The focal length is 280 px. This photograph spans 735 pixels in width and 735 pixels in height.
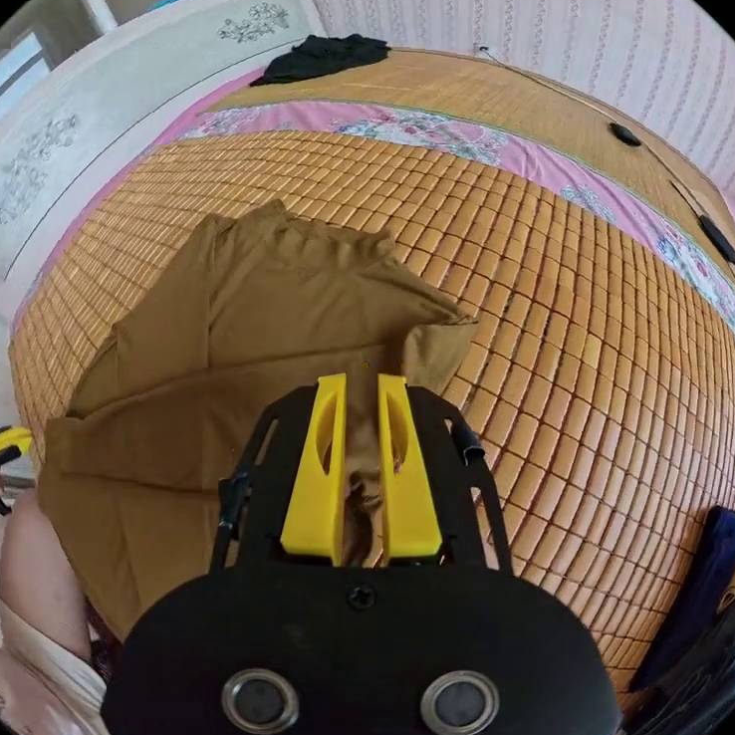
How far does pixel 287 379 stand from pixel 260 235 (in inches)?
8.95

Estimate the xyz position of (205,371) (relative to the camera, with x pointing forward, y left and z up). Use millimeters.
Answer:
(295, 189, -4)

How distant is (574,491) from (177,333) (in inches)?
19.57

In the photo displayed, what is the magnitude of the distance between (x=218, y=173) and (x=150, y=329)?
14.68 inches

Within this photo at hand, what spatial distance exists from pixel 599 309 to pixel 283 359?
0.39 meters

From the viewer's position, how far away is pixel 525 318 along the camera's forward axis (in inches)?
11.18

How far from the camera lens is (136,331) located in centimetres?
33.0

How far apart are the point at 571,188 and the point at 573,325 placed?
30.9 centimetres

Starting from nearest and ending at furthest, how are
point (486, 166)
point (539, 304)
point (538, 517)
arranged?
point (538, 517), point (539, 304), point (486, 166)

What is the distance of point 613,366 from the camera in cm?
25.3

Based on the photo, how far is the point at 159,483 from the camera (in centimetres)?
25.2

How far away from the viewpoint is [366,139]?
1.439 feet

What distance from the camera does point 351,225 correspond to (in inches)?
13.78

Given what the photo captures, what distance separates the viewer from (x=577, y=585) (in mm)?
180

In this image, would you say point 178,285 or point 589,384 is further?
point 178,285

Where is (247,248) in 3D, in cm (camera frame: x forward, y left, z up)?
(35.4, 16.9, 16.9)

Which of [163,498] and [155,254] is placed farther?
[155,254]

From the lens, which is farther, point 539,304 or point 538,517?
point 539,304

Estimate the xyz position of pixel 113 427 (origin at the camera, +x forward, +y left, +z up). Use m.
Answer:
(0.281, 0.348, -0.079)

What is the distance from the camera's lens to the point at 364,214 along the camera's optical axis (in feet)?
1.16

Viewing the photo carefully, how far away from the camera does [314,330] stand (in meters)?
0.30

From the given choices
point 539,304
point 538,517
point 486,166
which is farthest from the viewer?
point 486,166

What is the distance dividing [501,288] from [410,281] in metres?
0.11
